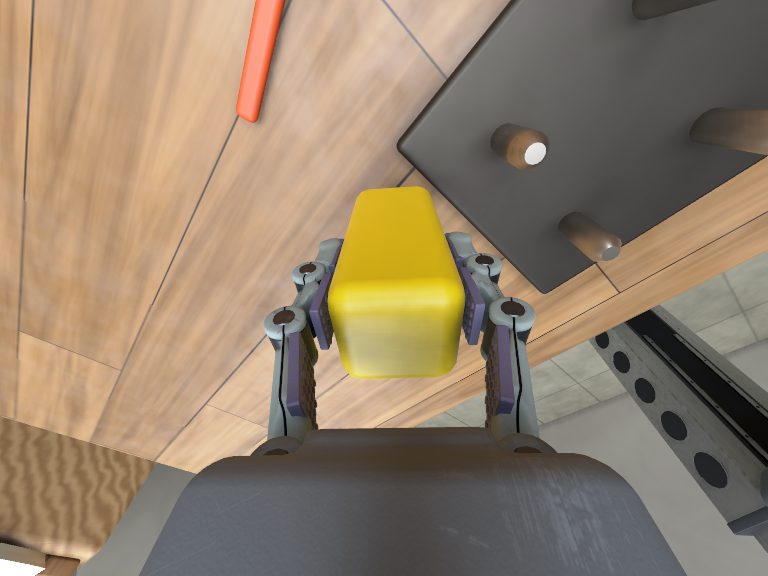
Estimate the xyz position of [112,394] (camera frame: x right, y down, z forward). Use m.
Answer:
(-0.463, 0.182, 0.461)

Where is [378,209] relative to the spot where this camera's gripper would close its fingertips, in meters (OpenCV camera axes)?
(-0.009, -0.036, 0.017)

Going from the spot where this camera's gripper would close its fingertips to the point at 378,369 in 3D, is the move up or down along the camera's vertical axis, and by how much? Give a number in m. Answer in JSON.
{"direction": "down", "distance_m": 0.045}

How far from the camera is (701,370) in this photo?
2.106 feet

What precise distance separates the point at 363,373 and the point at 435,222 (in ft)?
0.27

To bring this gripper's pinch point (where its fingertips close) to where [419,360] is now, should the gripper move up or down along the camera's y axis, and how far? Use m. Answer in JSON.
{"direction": "down", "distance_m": 0.040}

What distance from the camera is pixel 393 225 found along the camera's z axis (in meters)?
0.14

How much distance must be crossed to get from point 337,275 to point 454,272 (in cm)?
4.6

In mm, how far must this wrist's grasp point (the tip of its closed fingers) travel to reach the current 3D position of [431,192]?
132

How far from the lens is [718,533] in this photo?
1251 millimetres

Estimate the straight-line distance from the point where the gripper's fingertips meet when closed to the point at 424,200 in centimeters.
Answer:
5.5

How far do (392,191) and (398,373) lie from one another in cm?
12.1

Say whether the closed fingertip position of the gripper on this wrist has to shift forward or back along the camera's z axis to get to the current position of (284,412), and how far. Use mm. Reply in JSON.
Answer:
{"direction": "back", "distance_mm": 66}

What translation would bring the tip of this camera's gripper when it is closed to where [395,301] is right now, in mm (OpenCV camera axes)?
(-2, 14, -43)

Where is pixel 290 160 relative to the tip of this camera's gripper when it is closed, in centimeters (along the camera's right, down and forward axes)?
(-8.5, -9.9, 9.1)

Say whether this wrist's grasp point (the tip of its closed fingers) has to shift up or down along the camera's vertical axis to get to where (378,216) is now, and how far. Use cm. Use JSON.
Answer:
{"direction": "up", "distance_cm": 3.0}

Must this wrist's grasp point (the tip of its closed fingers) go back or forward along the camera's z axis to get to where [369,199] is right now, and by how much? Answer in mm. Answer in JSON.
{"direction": "forward", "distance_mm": 33}

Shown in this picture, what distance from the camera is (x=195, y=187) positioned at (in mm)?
247

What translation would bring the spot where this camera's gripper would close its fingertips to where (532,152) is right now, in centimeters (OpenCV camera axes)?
(8.2, -7.0, 2.0)

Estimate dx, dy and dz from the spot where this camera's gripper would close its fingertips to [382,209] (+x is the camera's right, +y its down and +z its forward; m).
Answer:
(-0.007, -0.036, 0.017)
